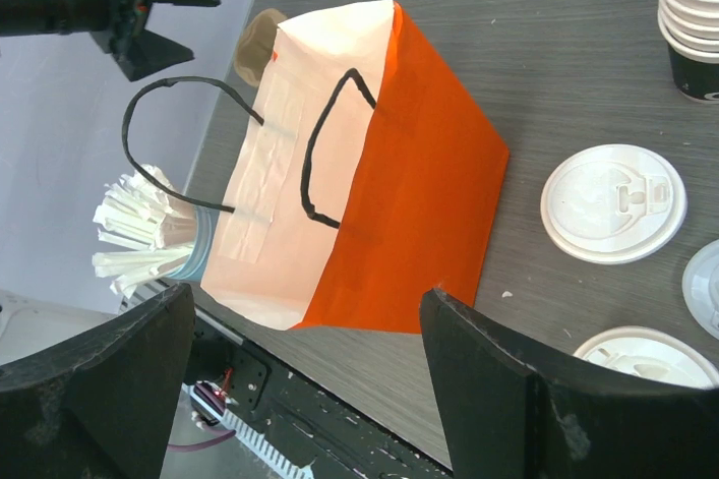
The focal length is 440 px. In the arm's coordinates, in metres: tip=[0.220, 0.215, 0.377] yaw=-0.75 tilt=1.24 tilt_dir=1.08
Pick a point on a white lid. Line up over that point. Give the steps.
White lid: at (615, 191)
Spot straight below the gripper: (531, 342)
Error right in the image ~ 0.092 m
Error up in the image ~ 0.097 m
Image right, in the arm's axes = (cos(yaw), sin(yaw)) = (cos(-0.75), sin(-0.75)) = (0.732, -0.682)
Image up, in the arm's axes = (-sin(yaw), cos(yaw)) = (0.682, 0.732)
Move = error right * image right + error up * image up = 0.092 * (0.732, -0.682) + 0.097 * (0.682, 0.732) = (0.133, 0.008) m
Goal = tip + move = (0.220, 0.215) + (0.133, 0.008) = (0.353, 0.223) m
Distance to move = sqrt(0.133**2 + 0.008**2) = 0.133 m
Lined up before moving (within 0.02 m)? 0.133 >= 0.02, so no
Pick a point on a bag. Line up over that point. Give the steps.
Bag: at (387, 166)
Spot straight below the gripper: (531, 342)
Error right in the image ~ -0.027 m
Error up in the image ~ 0.103 m
Image right, in the arm's axes = (cos(yaw), sin(yaw)) = (cos(-0.75), sin(-0.75)) = (0.732, -0.682)
Image up, in the arm's axes = (-sin(yaw), cos(yaw)) = (0.682, 0.732)
Move = error right * image right + error up * image up = -0.027 * (0.732, -0.682) + 0.103 * (0.682, 0.732) = (0.050, 0.094) m
Goal = tip + move = (0.220, 0.215) + (0.050, 0.094) = (0.270, 0.309) m
Distance to move = sqrt(0.050**2 + 0.094**2) = 0.106 m
Lined up before moving (within 0.02 m)? 0.106 >= 0.02, so no
